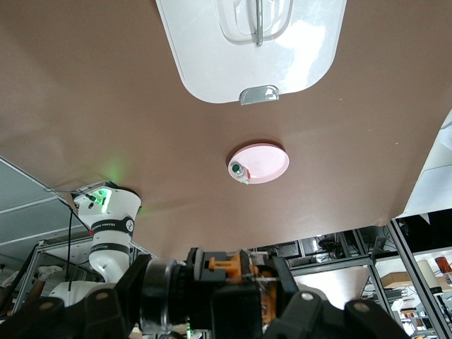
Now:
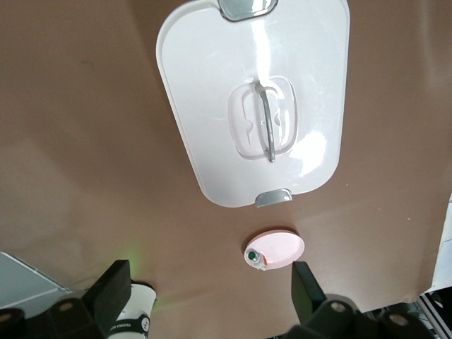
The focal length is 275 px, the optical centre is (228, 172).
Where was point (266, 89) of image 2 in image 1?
out of view
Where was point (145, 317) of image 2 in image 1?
[130, 219]
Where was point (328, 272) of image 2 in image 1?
[309, 191]
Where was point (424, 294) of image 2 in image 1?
[394, 219]
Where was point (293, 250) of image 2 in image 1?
[277, 166]
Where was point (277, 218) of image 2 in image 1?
[264, 131]
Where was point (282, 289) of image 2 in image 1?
[263, 205]
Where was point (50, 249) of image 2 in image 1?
[29, 147]
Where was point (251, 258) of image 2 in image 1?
[234, 170]
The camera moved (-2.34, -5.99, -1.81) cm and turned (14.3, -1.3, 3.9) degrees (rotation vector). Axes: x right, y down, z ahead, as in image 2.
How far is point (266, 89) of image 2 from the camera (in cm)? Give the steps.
Same point in image 1: out of view, so can't triangulate
Depth by eye ≈ 36.2 cm
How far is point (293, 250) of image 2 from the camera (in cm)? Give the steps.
Same point in image 1: (277, 166)
Lens distortion: small
Corrected for the turn = (277, 166) rotated by (-14.3, 1.3, -3.9) degrees = (287, 232)
Disparity in y = 232 - 250 = -18 px
Pixels from centre = 232 - 172 = 60 px
Depth = (focal length · move down - pixels from centre · move ahead) / disparity = (275 · (-5.99) - 60 · (-1.81)) / (-18) = (-1647.25 - (-108.6)) / (-18) = -1538.65 / (-18) = 85.5 cm
